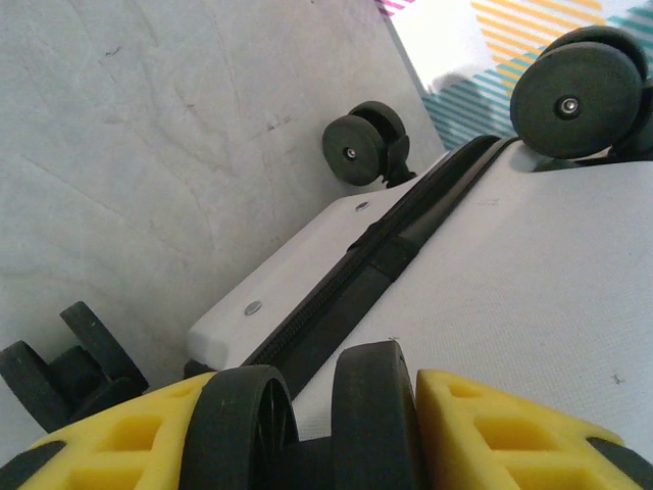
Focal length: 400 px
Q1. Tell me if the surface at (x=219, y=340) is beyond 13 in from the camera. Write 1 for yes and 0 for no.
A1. 0

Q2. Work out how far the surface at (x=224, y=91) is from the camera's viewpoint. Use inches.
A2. 11.1 in

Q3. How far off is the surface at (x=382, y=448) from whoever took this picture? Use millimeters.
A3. 62 mm

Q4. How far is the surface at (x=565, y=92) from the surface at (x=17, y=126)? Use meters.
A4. 0.282 m

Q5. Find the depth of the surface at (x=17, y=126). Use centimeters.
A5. 20.8 cm

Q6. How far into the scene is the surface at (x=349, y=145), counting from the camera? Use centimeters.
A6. 30.4 cm

